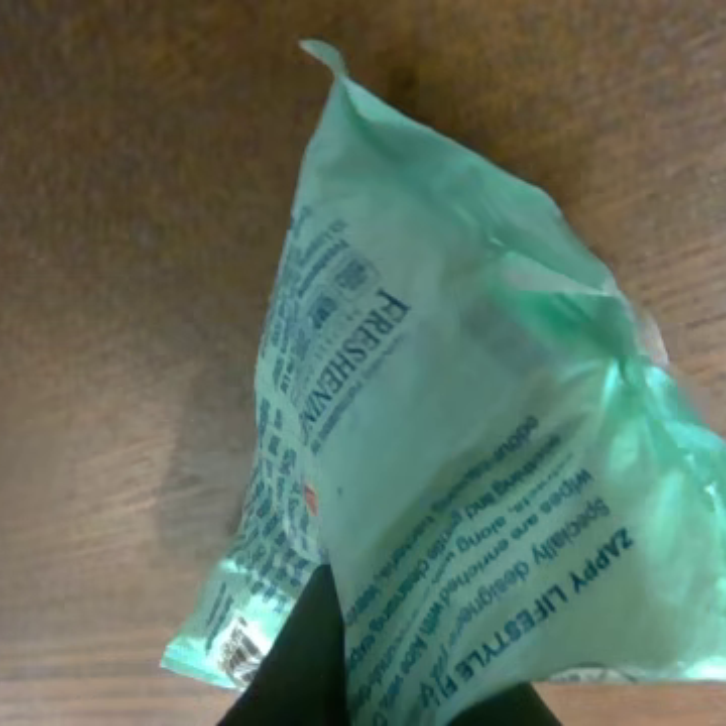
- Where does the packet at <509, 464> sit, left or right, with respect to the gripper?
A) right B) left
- A
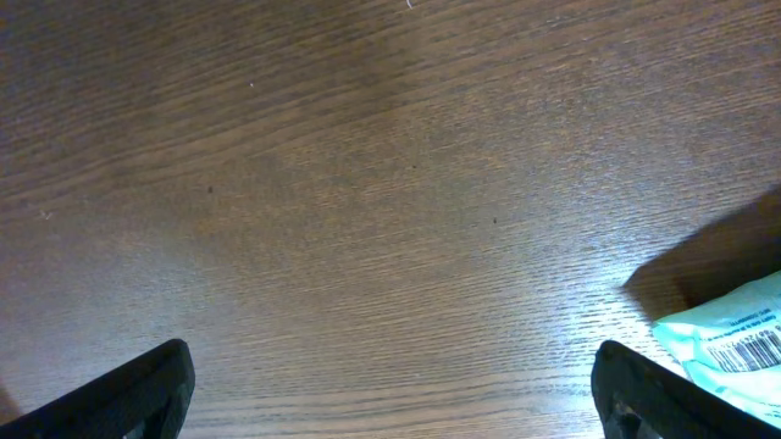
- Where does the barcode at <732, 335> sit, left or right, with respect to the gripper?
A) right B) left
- A
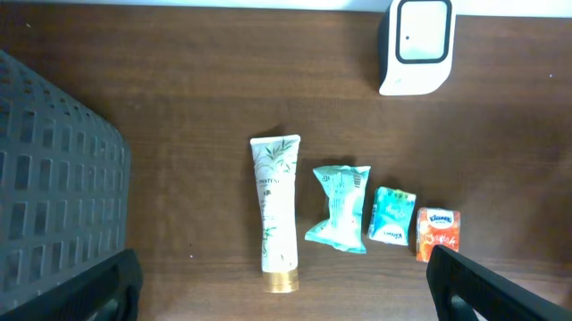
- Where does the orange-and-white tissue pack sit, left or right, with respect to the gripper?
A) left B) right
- B
